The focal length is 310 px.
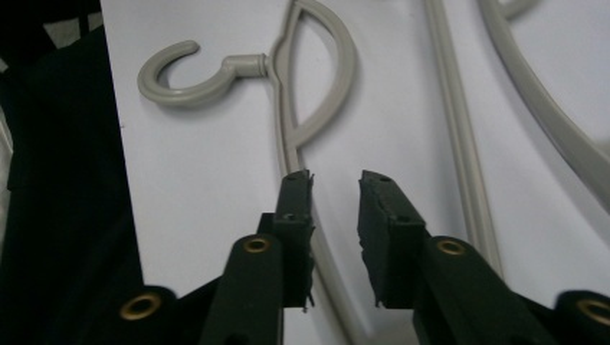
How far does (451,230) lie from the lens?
145mm

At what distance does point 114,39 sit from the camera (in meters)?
0.230

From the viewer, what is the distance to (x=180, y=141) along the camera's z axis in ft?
0.604

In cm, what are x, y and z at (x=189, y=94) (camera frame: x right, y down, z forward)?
(-7.2, -4.9, 19.4)

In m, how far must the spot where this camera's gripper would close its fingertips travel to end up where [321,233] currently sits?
0.045

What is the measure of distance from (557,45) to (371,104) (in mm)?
117

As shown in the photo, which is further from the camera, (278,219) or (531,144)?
(531,144)

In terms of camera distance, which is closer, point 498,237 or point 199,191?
point 498,237

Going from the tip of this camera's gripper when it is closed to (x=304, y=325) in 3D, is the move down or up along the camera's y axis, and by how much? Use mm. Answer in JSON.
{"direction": "down", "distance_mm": 59}

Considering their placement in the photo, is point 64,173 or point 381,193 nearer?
point 381,193

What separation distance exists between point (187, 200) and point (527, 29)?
227 mm

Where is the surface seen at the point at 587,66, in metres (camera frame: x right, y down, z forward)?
(0.160, -0.060, 0.176)

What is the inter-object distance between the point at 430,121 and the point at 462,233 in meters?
0.063

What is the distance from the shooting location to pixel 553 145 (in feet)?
0.518

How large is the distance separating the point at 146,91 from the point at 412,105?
0.544ft

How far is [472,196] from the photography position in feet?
0.493

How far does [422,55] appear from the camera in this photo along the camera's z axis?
0.192 meters

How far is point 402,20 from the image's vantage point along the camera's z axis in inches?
8.13

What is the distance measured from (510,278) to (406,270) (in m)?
0.089

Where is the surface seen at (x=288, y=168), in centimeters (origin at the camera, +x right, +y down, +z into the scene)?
(-0.9, -0.2, 16.7)

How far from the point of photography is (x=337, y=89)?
0.614 feet

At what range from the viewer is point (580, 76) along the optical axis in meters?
0.174

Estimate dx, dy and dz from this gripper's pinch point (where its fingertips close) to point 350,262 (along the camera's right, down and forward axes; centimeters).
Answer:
(1.2, 3.5, 3.1)

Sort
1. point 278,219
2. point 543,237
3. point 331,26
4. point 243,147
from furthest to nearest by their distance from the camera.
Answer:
point 331,26, point 243,147, point 543,237, point 278,219

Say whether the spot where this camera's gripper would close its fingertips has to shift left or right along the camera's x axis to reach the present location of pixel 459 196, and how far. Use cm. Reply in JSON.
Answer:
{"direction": "right", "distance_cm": 6.7}

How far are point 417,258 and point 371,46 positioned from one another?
0.531 ft

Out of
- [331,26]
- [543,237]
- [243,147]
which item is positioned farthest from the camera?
[331,26]
